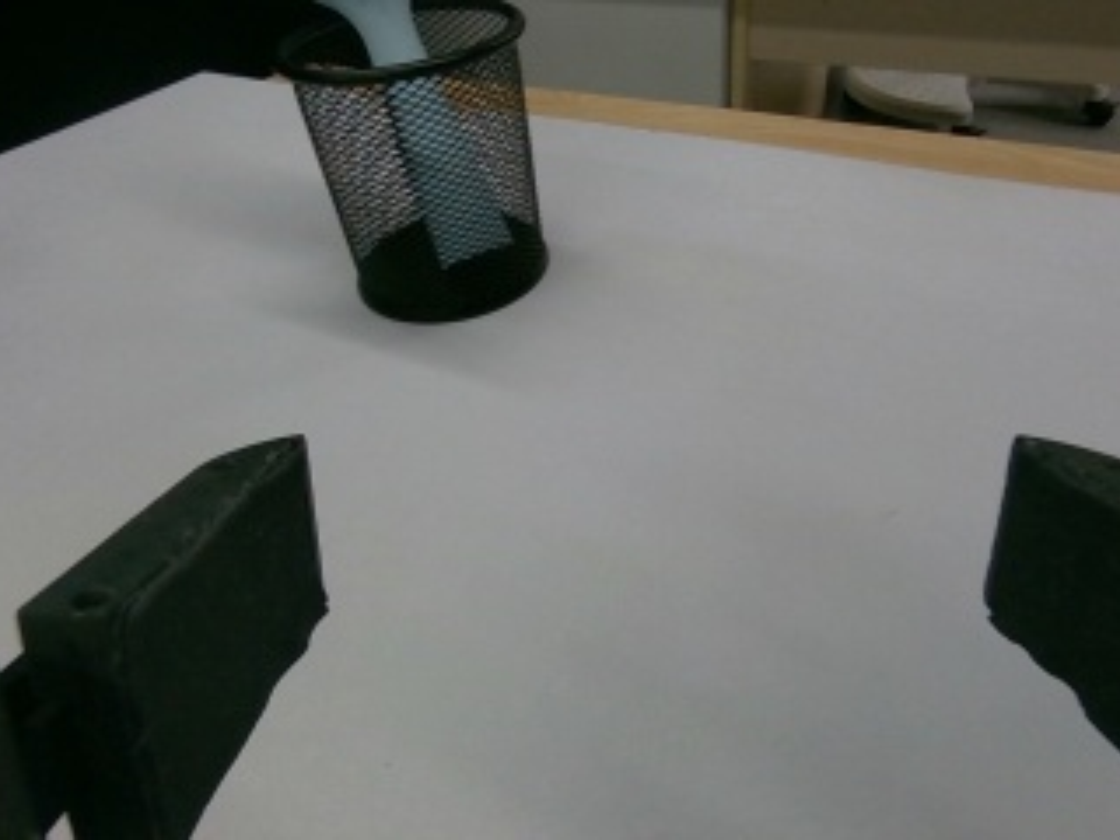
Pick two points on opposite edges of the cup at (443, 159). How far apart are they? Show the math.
Real span ≈ 9.6 cm
Edges: (410, 61), (494, 309)
Span in pixels = sqrt((494 - 410)^2 + (309 - 61)^2) = 262 px
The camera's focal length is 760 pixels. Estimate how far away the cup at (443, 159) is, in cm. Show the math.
Depth = focal length * real span / span in pixels = 760 * 9.6 / 262 = 27.8 cm
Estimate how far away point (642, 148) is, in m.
0.411
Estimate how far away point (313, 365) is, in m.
0.288
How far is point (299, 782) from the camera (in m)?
0.168
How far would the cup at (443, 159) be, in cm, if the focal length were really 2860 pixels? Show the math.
Depth = focal length * real span / span in pixels = 2860 * 9.6 / 262 = 104.8 cm
